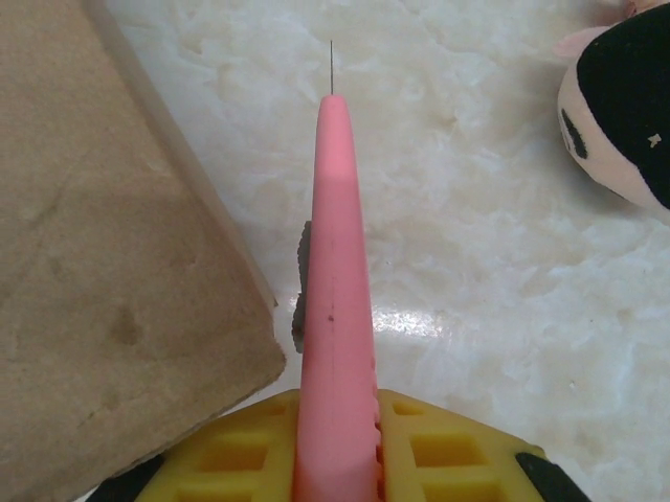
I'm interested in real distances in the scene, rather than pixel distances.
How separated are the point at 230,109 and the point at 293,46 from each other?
53mm

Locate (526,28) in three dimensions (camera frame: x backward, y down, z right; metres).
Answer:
(-0.267, -0.148, 0.125)

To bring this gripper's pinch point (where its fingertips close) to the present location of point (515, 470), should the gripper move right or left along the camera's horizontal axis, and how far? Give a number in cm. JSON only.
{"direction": "right", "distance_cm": 2.7}

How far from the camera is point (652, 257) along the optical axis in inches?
10.63

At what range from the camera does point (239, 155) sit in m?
0.229

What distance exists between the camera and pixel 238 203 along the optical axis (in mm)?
227

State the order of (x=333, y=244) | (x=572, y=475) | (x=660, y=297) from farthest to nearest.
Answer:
(x=660, y=297) → (x=572, y=475) → (x=333, y=244)

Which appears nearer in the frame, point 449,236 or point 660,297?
point 449,236

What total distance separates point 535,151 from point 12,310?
277 millimetres

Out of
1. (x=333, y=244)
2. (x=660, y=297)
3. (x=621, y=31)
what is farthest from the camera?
(x=660, y=297)

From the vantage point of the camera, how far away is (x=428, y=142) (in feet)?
0.816

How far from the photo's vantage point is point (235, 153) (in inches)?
8.99

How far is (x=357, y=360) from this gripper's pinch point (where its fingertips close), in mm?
25

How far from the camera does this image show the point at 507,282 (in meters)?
0.251

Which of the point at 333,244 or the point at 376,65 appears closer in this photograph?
the point at 333,244

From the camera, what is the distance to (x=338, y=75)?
24.2cm

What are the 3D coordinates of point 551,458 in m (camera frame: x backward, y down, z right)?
(-0.247, 0.123, 0.131)

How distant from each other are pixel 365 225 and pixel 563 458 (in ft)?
0.613

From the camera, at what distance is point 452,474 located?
61 millimetres

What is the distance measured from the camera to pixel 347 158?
4.33 inches

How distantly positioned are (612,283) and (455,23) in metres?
0.195

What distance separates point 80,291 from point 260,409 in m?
0.040

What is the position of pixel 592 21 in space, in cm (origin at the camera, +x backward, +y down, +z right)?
(-27.6, -15.9, 17.4)

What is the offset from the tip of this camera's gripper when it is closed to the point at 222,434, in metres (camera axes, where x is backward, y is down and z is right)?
(0.022, -0.004, -0.020)

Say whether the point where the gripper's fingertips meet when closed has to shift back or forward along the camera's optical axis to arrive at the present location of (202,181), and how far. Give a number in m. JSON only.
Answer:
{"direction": "forward", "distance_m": 0.127}

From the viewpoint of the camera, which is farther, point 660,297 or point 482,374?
point 660,297

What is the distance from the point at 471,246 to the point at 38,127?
22.7 cm
